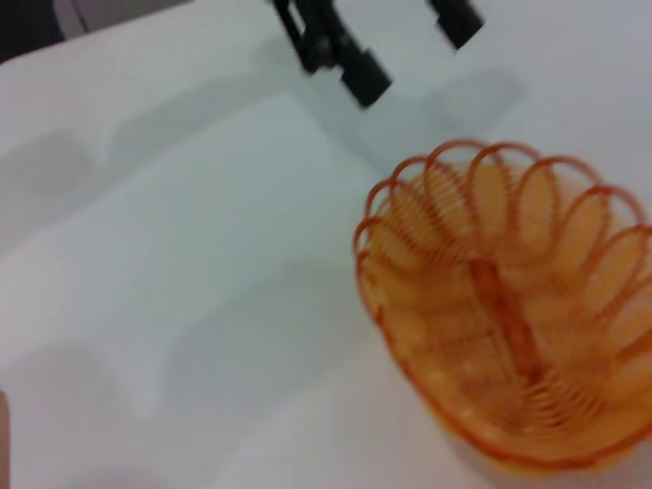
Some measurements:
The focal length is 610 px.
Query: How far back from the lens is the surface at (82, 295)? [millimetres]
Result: ~392 millimetres.
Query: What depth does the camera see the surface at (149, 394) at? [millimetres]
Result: ~334 millimetres.
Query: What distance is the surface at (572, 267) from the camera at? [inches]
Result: ~12.6 inches.
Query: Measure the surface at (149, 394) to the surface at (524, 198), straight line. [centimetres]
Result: ~23.0 centimetres.
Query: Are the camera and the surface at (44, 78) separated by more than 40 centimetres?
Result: Yes.
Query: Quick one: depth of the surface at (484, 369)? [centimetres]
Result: ~29.6 centimetres.
